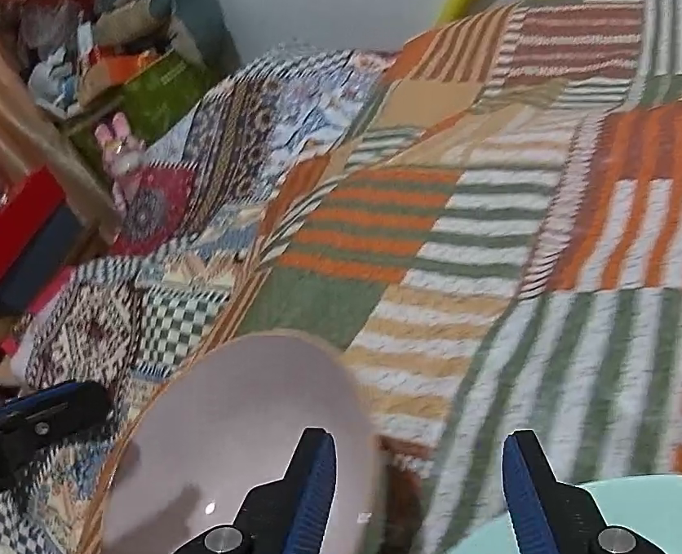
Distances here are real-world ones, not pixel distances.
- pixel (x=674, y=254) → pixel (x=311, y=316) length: 22.5 centimetres
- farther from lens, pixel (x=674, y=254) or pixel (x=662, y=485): pixel (x=674, y=254)
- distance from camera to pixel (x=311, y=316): 33.5 centimetres
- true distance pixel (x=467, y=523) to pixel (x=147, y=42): 177.2 centimetres
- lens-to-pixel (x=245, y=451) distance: 24.9 centimetres
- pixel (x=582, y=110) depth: 45.4 centimetres
